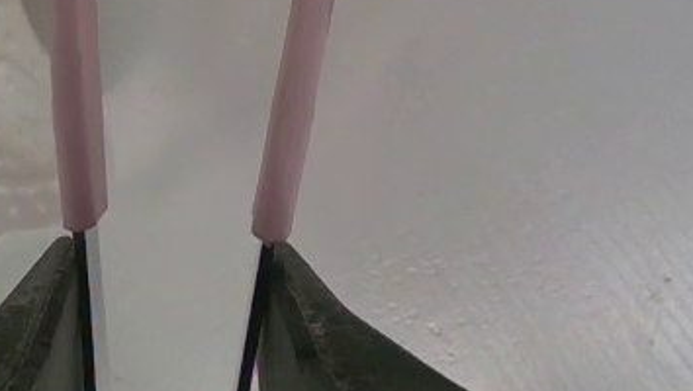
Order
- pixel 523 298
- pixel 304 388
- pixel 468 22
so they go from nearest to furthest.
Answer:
pixel 304 388, pixel 468 22, pixel 523 298

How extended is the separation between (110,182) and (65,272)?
9.7cm

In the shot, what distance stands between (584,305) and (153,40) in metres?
0.121

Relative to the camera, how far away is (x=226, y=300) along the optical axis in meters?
0.221

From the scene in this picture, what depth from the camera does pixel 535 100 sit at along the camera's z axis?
0.201 m

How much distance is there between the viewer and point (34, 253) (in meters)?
0.219

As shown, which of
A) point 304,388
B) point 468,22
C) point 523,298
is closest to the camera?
point 304,388

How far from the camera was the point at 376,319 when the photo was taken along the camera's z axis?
0.221m

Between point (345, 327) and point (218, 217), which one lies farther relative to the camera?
point (218, 217)

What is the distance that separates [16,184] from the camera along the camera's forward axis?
213 millimetres

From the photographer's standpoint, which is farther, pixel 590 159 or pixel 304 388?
pixel 590 159

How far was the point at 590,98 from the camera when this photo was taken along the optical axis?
0.657ft

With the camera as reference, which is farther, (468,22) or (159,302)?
(159,302)

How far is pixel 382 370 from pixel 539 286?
130 mm

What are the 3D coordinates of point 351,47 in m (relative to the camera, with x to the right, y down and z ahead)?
(0.000, -0.034, 0.198)

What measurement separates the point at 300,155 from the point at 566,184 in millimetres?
61

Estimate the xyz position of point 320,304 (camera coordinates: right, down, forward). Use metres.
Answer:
(-0.004, 0.014, 0.113)

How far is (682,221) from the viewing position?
20.9 cm

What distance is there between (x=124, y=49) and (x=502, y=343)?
11.8cm

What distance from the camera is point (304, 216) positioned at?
0.212 m

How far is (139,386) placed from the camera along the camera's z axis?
231 millimetres

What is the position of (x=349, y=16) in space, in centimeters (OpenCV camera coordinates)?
(0.0, -4.1, 19.6)

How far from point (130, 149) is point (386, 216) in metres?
0.066
